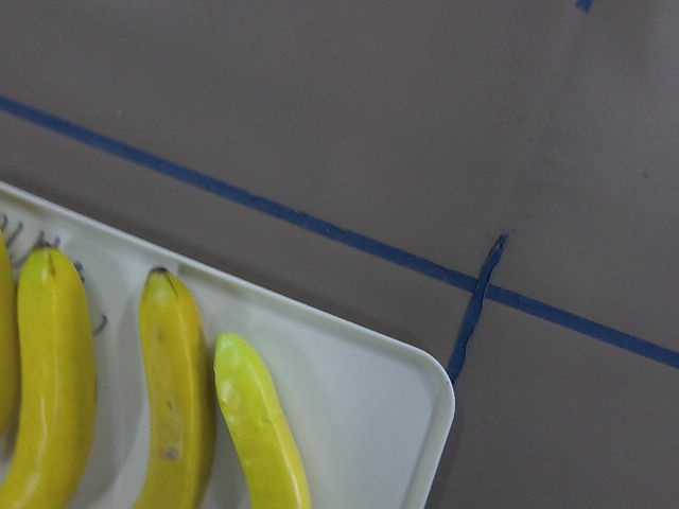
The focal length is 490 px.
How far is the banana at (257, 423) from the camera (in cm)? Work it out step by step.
Real size ~ 3.2 cm
Opposite edges: (230, 432), (283, 415)
Size in pixels = sqrt((283 - 230)**2 + (432 - 415)**2) = 56 px
Depth = focal length * real size / size in pixels = 490 * 3.2 / 56 = 28.0 cm
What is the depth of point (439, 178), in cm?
33.5
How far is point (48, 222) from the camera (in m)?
0.34
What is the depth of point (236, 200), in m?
0.34
